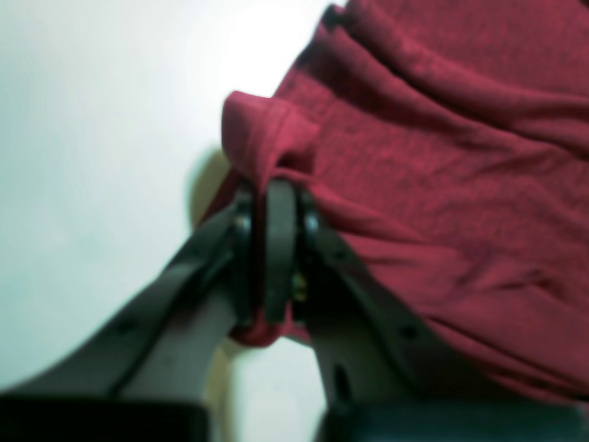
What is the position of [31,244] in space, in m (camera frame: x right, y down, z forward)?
(-0.112, 0.010, 0.132)

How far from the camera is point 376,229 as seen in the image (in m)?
0.174

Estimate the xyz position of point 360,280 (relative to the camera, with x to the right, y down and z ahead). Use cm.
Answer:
(1.5, 1.4, 7.9)

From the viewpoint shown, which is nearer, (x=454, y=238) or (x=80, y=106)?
(x=80, y=106)

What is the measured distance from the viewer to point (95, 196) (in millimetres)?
140

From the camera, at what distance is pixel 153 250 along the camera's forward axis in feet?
0.479

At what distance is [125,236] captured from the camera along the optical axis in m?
0.143

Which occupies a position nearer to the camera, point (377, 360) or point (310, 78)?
point (377, 360)

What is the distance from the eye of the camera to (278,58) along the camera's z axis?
161 millimetres

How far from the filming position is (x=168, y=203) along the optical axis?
0.148 metres

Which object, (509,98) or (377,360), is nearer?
(377,360)

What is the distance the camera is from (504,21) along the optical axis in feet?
0.628

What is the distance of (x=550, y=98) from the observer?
0.198 metres

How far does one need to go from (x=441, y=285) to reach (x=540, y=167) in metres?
0.093

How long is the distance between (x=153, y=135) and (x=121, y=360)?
118mm

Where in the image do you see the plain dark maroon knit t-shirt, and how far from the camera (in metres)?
[480, 185], 0.192 metres

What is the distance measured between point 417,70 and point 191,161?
12.1 cm

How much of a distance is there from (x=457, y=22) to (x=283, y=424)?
227 millimetres
